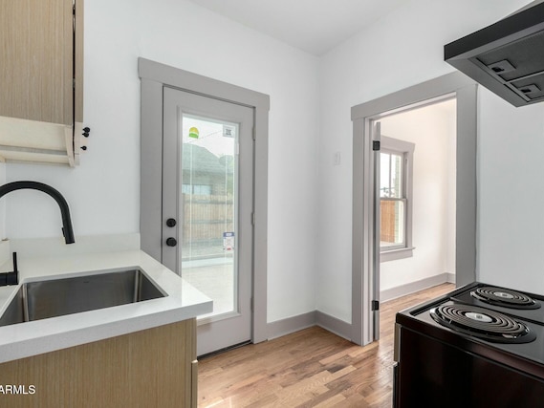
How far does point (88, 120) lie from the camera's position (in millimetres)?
1779

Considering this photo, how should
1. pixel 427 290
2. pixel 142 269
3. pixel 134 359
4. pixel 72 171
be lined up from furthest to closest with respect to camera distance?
pixel 427 290 > pixel 72 171 > pixel 142 269 > pixel 134 359

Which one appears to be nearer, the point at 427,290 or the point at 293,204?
the point at 293,204

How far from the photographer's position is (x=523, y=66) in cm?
85

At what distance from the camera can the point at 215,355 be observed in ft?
7.35

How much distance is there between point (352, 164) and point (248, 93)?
1.12 metres

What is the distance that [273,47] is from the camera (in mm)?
2600

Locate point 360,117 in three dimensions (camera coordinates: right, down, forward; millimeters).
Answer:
(783, -765, 2472)

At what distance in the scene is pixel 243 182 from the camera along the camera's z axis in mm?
2408

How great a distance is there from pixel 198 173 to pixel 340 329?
1.92 m

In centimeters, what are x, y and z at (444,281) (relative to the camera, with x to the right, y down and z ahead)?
(267, 120, 435)

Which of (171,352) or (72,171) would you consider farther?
(72,171)

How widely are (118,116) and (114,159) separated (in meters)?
0.29

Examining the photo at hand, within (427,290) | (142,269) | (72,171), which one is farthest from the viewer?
(427,290)

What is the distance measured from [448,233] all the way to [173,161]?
14.3ft

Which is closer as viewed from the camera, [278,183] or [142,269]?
[142,269]

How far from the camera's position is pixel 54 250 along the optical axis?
165cm

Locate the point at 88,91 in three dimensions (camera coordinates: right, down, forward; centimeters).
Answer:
(-115, -70, 176)

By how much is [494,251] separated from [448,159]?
3.30 meters

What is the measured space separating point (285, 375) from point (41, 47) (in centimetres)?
218

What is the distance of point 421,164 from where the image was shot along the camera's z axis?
4043 mm

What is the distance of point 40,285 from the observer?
1193 millimetres

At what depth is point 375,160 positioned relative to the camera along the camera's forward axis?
2526 mm
